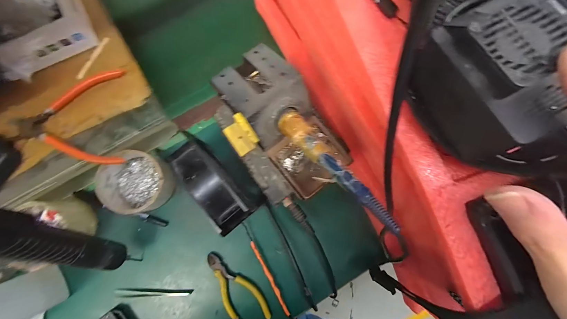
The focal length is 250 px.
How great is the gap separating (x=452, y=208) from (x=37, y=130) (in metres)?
0.461

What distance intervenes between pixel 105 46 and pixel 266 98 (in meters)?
0.267

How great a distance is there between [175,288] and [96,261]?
11.5cm

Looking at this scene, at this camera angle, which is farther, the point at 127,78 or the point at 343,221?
the point at 343,221

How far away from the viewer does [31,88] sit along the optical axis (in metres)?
0.317

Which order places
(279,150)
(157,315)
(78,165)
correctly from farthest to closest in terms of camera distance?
1. (157,315)
2. (78,165)
3. (279,150)

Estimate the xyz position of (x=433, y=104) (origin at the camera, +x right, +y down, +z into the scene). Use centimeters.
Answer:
(9.9, -3.6, 16.7)

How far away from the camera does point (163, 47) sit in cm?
41.4

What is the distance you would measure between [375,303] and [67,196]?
1.122m

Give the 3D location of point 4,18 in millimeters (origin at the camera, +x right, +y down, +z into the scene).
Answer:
(-303, -152, 273)

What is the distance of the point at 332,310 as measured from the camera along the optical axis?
108.9 cm

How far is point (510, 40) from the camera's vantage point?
0.398 ft

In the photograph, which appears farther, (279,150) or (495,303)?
(279,150)

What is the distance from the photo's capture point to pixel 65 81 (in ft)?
1.094

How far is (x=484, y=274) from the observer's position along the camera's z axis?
0.560ft

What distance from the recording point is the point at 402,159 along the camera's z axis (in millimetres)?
183

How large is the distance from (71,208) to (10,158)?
0.089m

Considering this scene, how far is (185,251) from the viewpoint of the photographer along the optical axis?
1.222ft

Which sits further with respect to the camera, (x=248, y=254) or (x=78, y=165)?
(x=248, y=254)

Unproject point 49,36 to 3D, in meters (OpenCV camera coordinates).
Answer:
(-0.268, -0.141, 0.289)

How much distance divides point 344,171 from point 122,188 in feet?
1.049

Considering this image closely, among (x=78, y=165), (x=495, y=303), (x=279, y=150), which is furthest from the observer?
(x=78, y=165)

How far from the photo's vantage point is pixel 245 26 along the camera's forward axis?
1.407 ft
